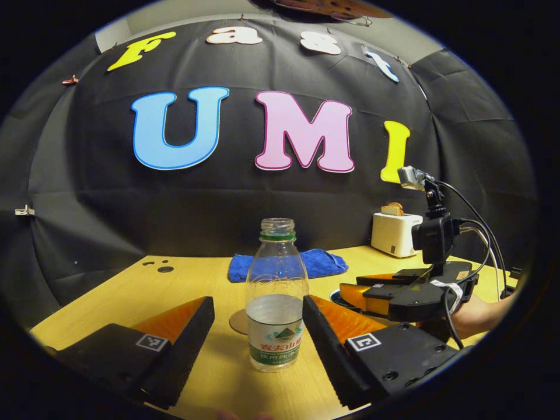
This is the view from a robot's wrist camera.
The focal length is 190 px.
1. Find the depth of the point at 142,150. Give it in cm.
about 44.0 centimetres
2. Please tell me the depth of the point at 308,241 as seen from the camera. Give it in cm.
about 66.9 centimetres
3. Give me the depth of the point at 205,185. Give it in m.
about 0.531 metres
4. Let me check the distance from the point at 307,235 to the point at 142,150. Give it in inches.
about 25.3 inches
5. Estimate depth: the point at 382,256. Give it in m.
about 0.616 metres
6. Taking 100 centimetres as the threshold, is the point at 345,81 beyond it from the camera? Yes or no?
no
